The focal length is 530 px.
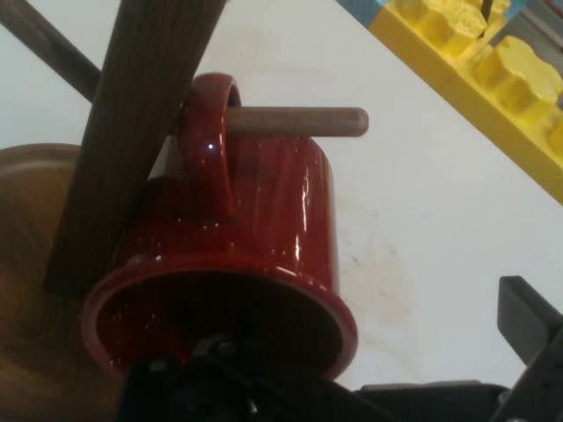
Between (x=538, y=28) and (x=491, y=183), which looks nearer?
(x=491, y=183)

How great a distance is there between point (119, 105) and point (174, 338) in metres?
0.112

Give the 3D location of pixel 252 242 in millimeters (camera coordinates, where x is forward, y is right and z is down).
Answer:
(173, -10, 10)

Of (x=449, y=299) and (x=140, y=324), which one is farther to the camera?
(x=449, y=299)

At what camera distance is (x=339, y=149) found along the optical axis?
0.430 m

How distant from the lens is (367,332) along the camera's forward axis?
1.119ft

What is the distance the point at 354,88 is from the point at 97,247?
1.077ft

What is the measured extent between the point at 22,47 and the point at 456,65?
0.657 m

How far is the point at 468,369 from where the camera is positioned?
0.362m

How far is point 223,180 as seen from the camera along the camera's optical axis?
0.566 ft

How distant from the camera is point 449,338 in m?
0.370

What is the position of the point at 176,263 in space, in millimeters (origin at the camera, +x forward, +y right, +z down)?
(165, -33, 16)

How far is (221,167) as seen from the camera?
0.169 meters

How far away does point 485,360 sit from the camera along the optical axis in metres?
0.373

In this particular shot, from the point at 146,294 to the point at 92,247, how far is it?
3.1 centimetres

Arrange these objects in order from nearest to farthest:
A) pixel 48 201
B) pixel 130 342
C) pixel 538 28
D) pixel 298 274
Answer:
pixel 298 274
pixel 130 342
pixel 48 201
pixel 538 28

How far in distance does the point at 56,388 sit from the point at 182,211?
112mm

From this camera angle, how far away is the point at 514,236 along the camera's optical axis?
0.469m

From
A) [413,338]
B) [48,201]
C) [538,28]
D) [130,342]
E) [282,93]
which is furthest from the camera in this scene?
[538,28]

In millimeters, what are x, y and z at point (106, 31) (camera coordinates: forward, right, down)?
(386, -126, -129)

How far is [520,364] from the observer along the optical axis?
387 mm

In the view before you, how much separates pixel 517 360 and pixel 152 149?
32.9cm

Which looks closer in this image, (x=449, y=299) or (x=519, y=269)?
(x=449, y=299)
